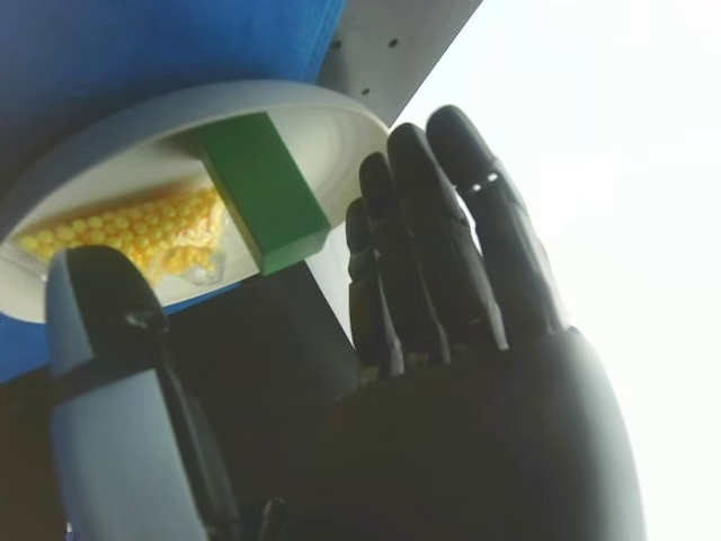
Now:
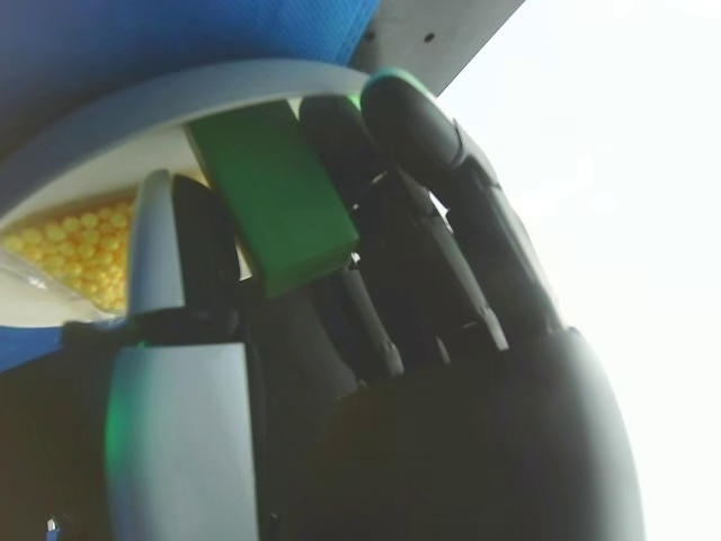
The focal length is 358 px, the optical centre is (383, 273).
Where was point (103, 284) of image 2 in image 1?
hidden
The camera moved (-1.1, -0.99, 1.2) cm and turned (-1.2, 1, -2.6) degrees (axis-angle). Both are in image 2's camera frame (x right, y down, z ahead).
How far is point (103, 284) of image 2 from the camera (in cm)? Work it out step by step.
In image 1: hidden, so can't triangulate
Estimated depth ≈ 13.5 cm
